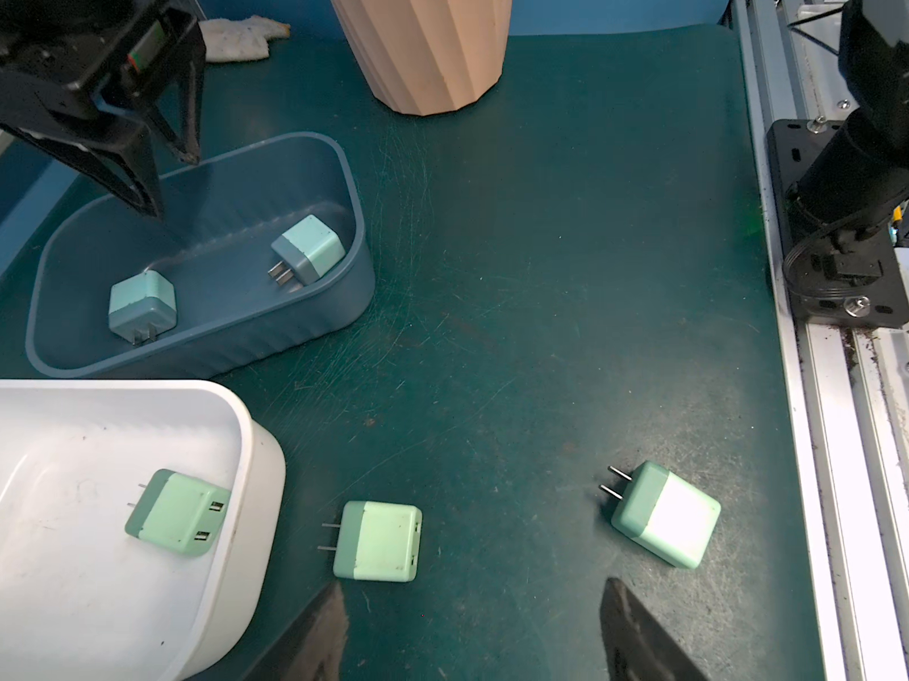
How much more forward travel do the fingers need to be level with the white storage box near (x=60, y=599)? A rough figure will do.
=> around 93 millimetres
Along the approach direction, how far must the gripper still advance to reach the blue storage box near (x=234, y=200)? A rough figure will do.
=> around 300 millimetres
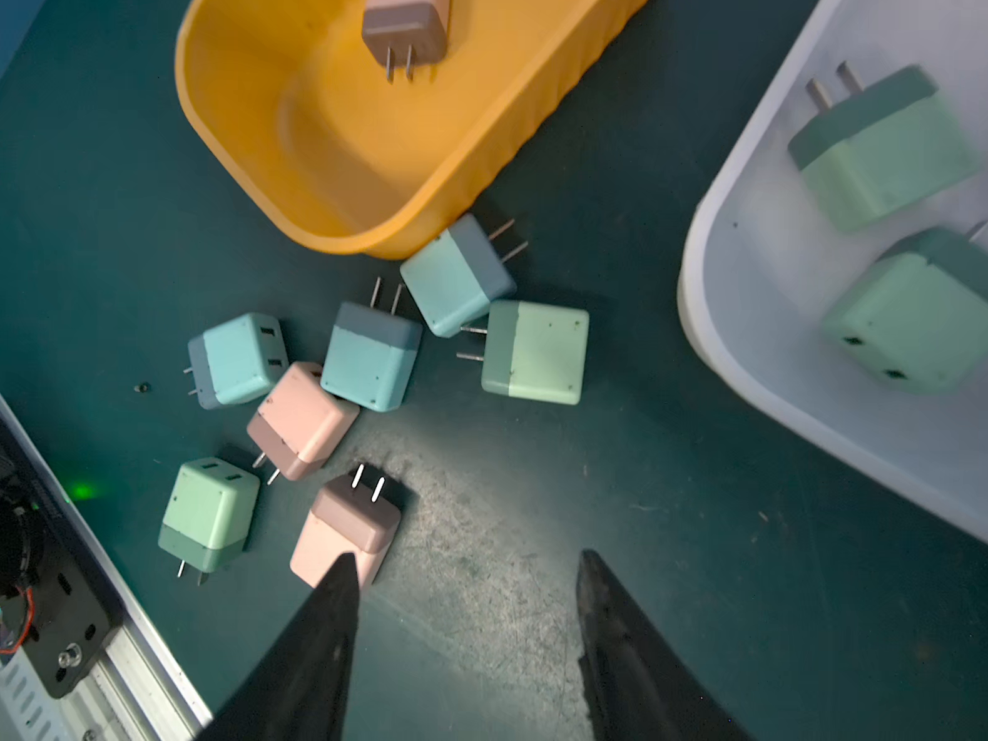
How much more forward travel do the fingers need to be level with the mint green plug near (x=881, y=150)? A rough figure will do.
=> around 116 millimetres
